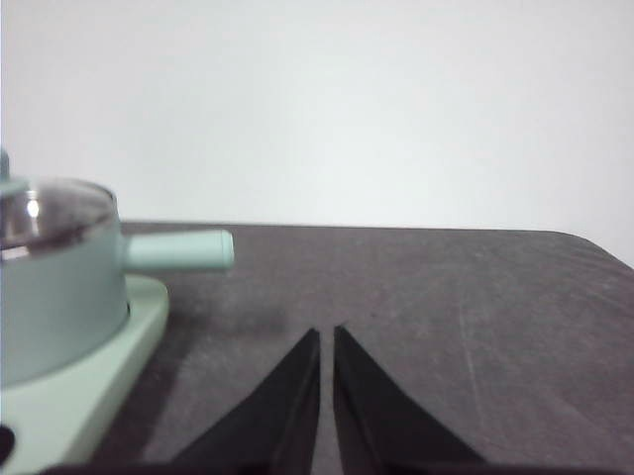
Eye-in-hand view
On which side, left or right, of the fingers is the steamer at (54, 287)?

left

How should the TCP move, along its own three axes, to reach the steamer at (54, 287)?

left by 167 millimetres; down by 58 millimetres; forward by 143 millimetres

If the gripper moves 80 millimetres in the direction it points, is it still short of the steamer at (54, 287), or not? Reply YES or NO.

YES

